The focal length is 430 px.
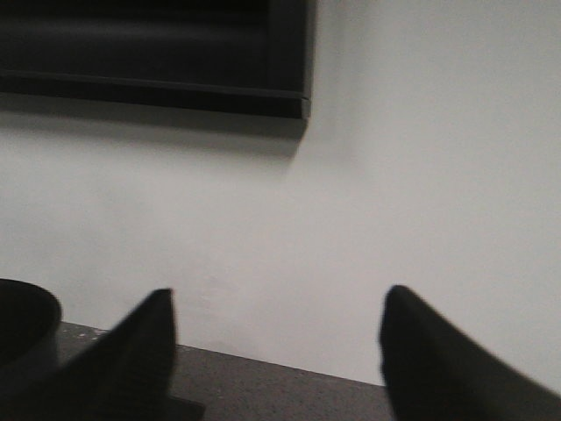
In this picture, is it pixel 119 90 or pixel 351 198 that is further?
pixel 351 198

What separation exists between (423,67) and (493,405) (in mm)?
420

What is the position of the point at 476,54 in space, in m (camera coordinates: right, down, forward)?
(0.188, -0.143, 0.424)

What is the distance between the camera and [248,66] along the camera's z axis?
0.439m

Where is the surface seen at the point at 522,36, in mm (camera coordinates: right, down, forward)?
(227, -157, 412)

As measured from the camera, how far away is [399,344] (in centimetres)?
10.6

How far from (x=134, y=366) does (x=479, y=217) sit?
1.460 ft

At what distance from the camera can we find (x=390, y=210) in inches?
18.82

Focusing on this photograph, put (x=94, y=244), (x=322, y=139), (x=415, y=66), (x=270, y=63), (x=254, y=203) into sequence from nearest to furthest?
1. (x=270, y=63)
2. (x=415, y=66)
3. (x=322, y=139)
4. (x=254, y=203)
5. (x=94, y=244)

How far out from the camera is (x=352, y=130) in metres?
0.467

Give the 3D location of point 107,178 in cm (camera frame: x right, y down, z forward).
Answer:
(-22.3, -2.9, 54.5)

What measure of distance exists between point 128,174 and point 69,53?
0.149m

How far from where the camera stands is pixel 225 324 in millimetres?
553

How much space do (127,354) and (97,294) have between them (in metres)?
0.560

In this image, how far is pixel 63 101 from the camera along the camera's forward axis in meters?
0.537

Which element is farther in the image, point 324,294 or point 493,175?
point 324,294

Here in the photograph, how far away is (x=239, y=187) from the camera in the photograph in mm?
511

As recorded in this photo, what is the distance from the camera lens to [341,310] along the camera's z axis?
516 mm

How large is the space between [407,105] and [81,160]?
0.401 m

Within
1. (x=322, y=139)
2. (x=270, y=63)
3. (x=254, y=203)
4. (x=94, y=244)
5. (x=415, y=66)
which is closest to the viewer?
(x=270, y=63)

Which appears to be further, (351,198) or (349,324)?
(349,324)

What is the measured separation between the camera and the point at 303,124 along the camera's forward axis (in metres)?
0.478

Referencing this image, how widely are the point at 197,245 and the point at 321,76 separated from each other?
0.826ft
